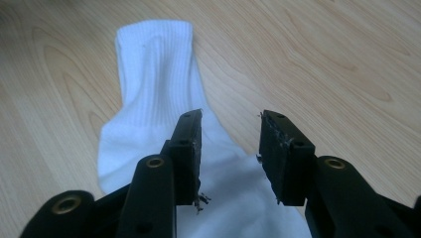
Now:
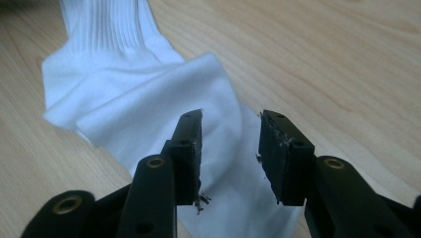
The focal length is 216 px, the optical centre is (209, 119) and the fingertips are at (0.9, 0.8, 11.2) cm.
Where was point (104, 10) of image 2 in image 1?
[164, 80]
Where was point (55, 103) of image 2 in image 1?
[109, 173]
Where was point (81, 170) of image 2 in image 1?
out of view
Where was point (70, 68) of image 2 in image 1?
[131, 141]
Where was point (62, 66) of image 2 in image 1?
[122, 137]
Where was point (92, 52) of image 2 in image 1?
[153, 128]
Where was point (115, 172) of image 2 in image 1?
out of view
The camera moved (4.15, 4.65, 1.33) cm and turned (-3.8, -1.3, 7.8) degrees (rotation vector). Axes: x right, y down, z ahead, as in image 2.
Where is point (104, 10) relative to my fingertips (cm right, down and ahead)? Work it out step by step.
Same point in image 1: (164, 80)
Lens distortion: small
Without the rotation = (164, 80) rotated by (3.8, 1.3, -7.8) degrees = (163, 72)
Shift in y = 72 - 10 = 62 px
Pixels from centre = 72 - 119 = -47 px
Depth = (focal length * move down - pixels from centre * move ahead) / shift = (216 * 4.65 - (-47) * 1.33) / 62 = (1004.4 - (-62.51)) / 62 = 1066.91 / 62 = 17.2 cm
Right of the camera = (x - centre x) * depth / focal length = (104 - 209) * 17.2 / 216 = -8.4 cm
Down from the camera = (y - centre y) * depth / focal length = (10 - 119) * 17.2 / 216 = -8.7 cm
From the fingertips = (right, down, depth) - fingertips = (-8.4, -8.7, 17.2) - (0.9, 0.8, 11.2) = (-9.3, -9.5, 6.0) cm
Between the fingers? no
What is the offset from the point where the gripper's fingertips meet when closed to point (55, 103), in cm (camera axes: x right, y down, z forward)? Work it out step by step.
Same point in image 1: (109, 173)
Lens distortion: small
Without the rotation = (109, 173) rotated by (3.8, 1.3, -7.8) degrees = (123, 170)
Shift in x = 123 - 55 = 68 px
Pixels from centre = 123 - 209 = -86 px
Depth = (focal length * move right - pixels from centre * move ahead) / shift = (216 * 4.15 - (-86) * 1.33) / 68 = (896.4 - (-114.38)) / 68 = 1010.78 / 68 = 14.9 cm
Right of the camera ~ -10.8 cm
Down from the camera ~ -1.1 cm
From the fingertips = (right, down, depth) - fingertips = (-10.8, -1.1, 14.9) - (0.9, 0.8, 11.2) = (-11.7, -1.9, 3.7) cm
Between the fingers? no
